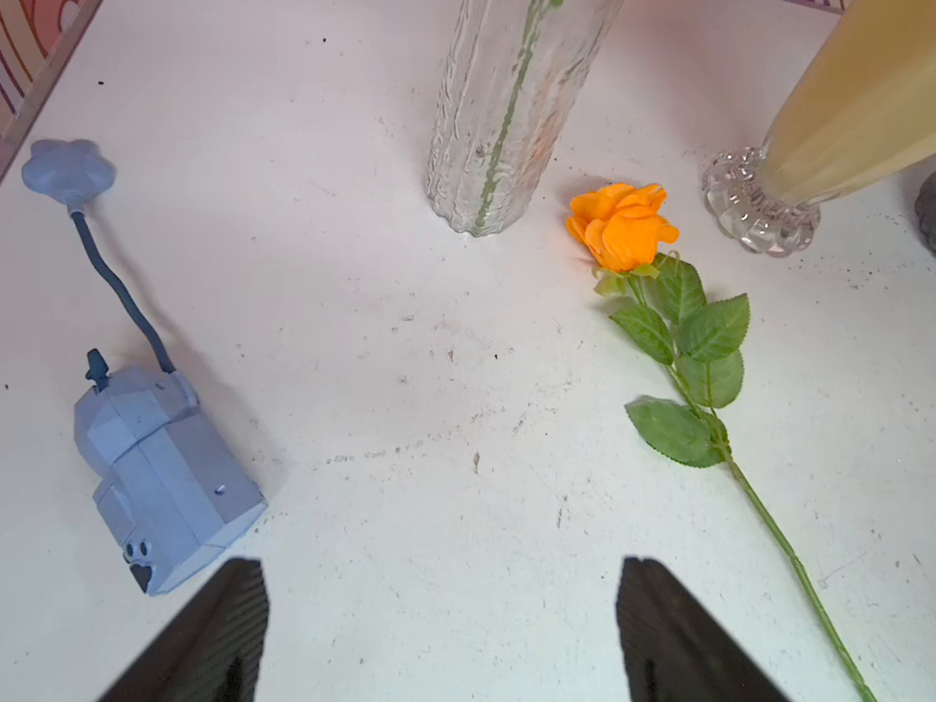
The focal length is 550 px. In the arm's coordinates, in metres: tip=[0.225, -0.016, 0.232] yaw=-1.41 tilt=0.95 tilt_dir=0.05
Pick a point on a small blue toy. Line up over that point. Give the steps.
Small blue toy: pixel (180, 501)
Spot straight below the gripper: (373, 584)
Gap right in the image ~ -0.090 m
Gap up in the image ~ 0.032 m
Image right, in the arm's axes = (cos(yaw), sin(yaw)) = (cos(-1.41), sin(-1.41)) = (0.160, -0.987)
Image up, in the arm's axes = (-sin(yaw), cos(yaw)) = (0.987, 0.160)
Move = gap right * image right + gap up * image up = -0.090 * (0.160, -0.987) + 0.032 * (0.987, 0.160) = (0.017, 0.094) m
Target = tip + move = (0.225, -0.016) + (0.017, 0.094) = (0.242, 0.078) m
Length of the move = sqrt(0.017**2 + 0.094**2) = 0.096 m
Lined up before the move (within 0.02 m)? 0.096 >= 0.02, so no
